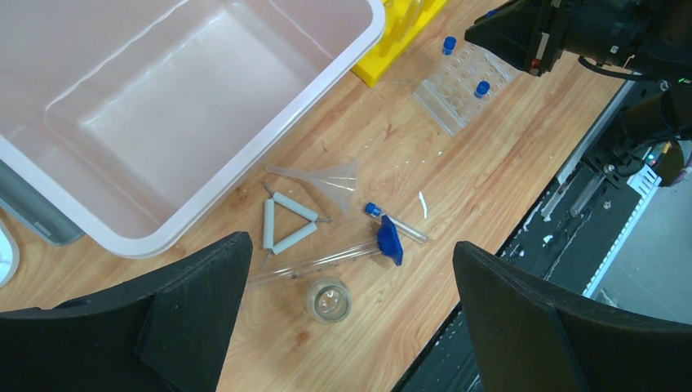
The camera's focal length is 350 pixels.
**Tell me the sideways distance I'd have to cover to line up with the funnel located at (x=332, y=180).**
Should be 2.6 centimeters to the left.

**Range to the funnel located at (x=332, y=180)?**
Maybe 41.8 centimeters.

